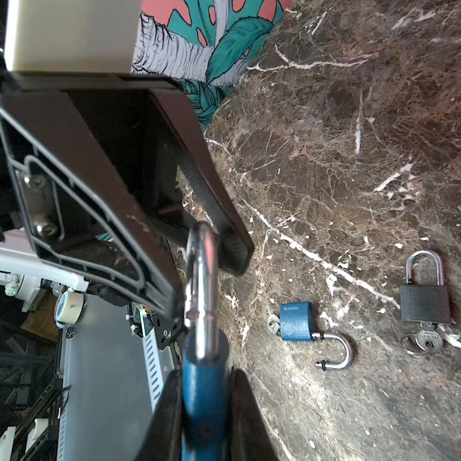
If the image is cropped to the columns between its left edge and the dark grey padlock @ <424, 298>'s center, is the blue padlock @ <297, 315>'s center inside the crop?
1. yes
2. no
1
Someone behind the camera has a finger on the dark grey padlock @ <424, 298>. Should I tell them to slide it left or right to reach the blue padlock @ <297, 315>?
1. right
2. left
2
